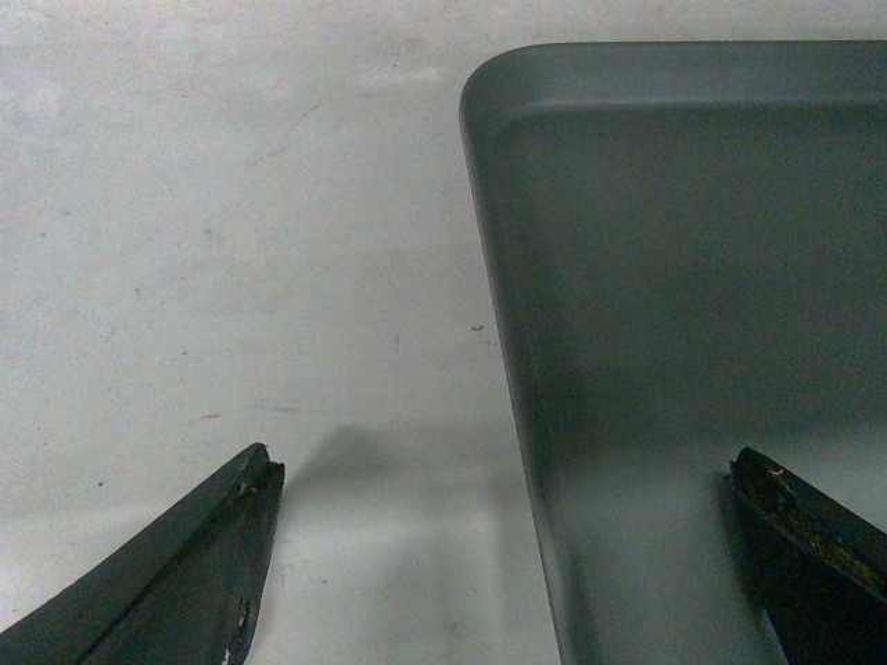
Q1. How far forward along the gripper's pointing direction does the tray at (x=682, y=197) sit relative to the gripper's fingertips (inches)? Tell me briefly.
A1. Roughly 3.0 inches.

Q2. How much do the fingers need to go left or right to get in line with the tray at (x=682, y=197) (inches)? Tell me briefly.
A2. Roughly 2.1 inches to the right for the tray at (x=682, y=197).

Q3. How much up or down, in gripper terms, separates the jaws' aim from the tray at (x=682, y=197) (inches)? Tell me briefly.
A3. Nudge it 1.1 inches up.

